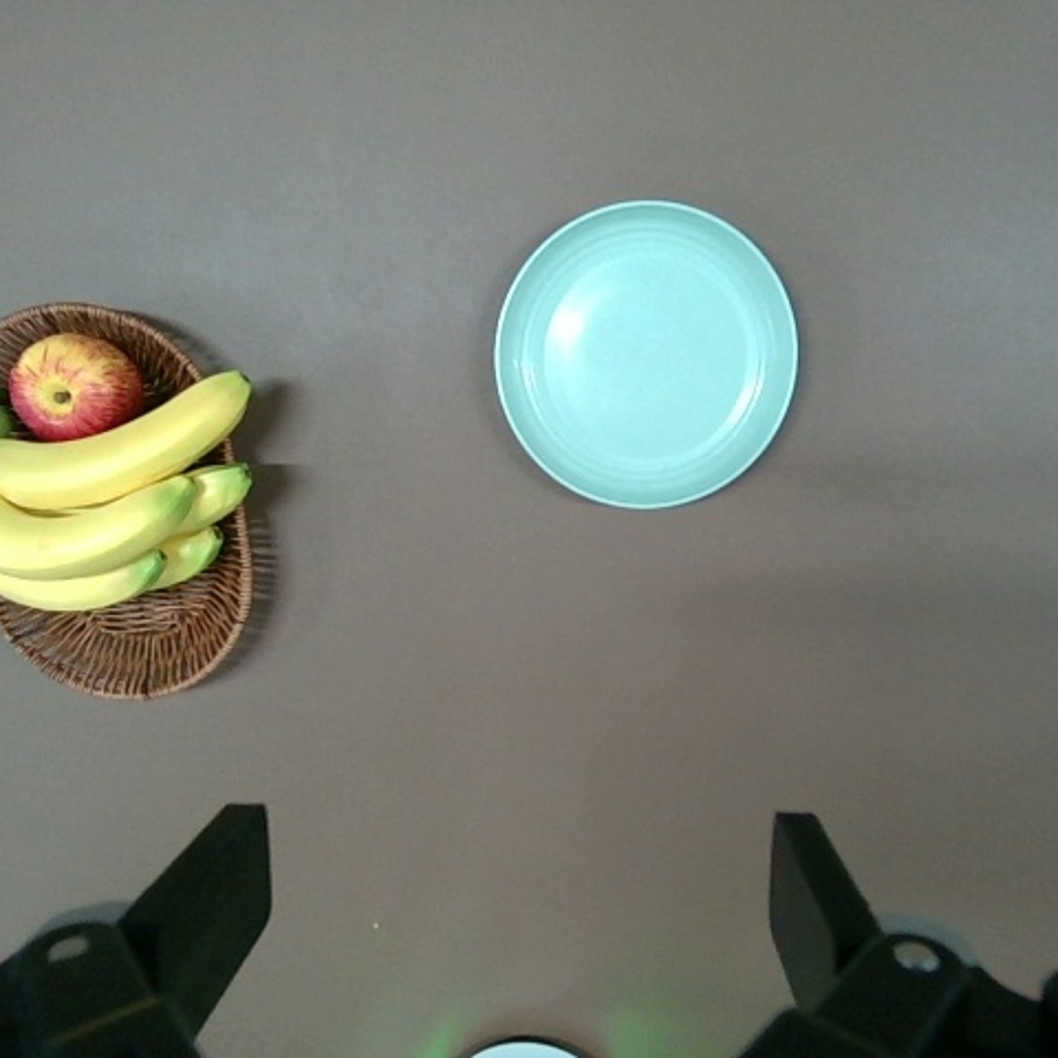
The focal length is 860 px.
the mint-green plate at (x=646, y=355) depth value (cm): 57.8
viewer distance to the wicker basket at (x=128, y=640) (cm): 63.0
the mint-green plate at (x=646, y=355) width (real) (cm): 19.9
